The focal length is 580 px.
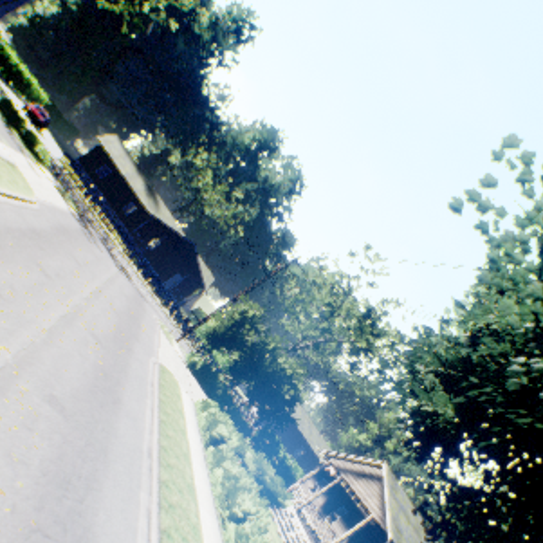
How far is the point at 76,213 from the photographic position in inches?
1608

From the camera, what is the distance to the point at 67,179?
53.5 metres

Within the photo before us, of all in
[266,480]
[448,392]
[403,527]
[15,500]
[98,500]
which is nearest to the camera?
[15,500]

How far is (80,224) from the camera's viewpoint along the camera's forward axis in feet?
126

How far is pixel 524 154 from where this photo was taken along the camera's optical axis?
14.8 metres

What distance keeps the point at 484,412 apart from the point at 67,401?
1382 centimetres

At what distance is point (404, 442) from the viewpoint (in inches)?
598

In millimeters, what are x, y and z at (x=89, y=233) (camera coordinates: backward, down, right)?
(-39873, -2115, -12037)

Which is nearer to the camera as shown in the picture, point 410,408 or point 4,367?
point 4,367

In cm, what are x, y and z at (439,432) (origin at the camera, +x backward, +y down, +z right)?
(-1560, 457, 475)

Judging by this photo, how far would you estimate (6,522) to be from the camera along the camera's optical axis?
6.88 metres

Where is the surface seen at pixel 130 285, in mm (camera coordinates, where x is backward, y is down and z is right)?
(-42608, 1389, -10130)

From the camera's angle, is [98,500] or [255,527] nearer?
[98,500]

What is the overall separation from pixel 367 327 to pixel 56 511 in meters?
54.2

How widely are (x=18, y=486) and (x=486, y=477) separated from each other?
14.6 metres

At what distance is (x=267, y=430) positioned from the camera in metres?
44.1

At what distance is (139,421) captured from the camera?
1707 cm

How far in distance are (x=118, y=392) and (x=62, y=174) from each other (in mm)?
39000

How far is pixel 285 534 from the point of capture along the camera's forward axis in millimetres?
27529

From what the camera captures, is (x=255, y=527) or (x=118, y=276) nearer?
(x=255, y=527)

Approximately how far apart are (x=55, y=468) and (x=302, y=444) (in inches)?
2759

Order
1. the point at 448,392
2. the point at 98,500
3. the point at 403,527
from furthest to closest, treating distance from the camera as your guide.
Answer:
the point at 403,527 > the point at 448,392 > the point at 98,500

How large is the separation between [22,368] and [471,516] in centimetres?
1259
